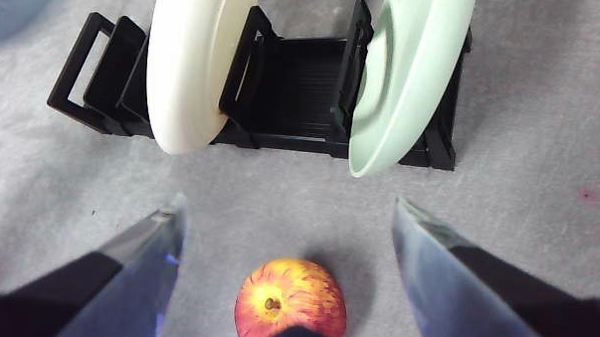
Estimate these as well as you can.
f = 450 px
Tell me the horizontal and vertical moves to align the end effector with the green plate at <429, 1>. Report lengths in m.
0.066 m to the right and 0.050 m up
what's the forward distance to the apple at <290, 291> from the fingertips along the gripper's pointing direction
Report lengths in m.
approx. 0.115 m
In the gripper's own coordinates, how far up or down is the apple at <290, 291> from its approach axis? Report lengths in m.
0.133 m down
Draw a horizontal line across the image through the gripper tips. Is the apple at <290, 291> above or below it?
below
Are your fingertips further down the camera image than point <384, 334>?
no
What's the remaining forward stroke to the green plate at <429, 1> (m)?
approx. 0.103 m
